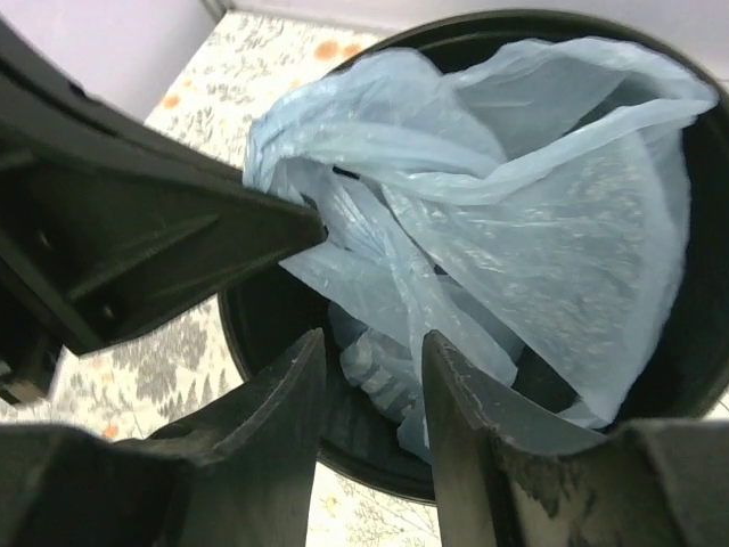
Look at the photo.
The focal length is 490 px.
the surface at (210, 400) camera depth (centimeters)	52.7
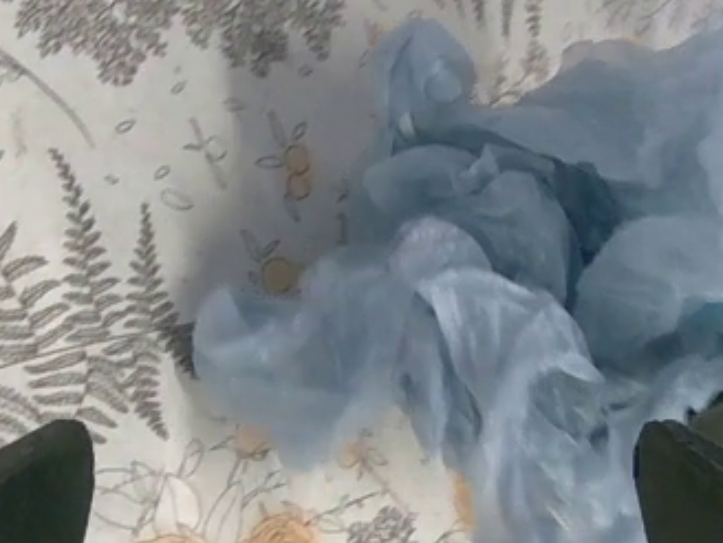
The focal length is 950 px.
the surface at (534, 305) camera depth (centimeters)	21.6
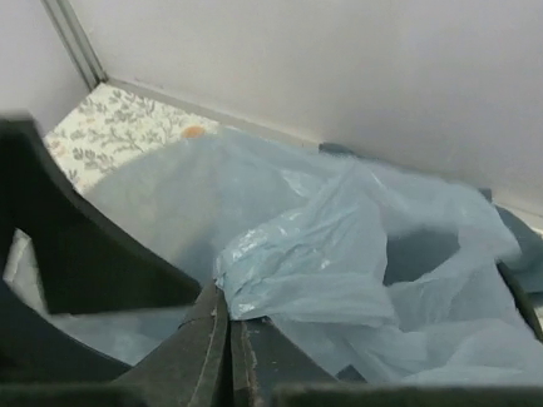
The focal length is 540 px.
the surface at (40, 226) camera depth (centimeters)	22.9
